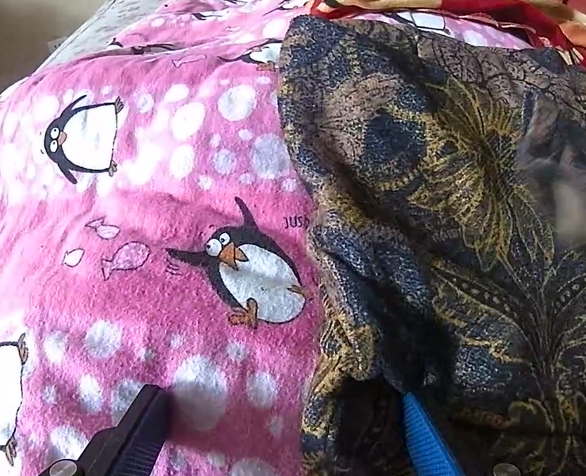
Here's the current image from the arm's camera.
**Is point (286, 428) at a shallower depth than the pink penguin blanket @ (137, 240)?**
Yes

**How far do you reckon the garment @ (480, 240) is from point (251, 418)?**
About 4.1 inches

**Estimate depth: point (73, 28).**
About 39.2 inches

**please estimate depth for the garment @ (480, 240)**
About 5.3 inches

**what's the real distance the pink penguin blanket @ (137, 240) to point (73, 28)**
About 50.3 inches

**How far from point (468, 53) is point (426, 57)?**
About 1.1 inches

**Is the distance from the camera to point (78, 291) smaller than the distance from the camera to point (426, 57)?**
Yes

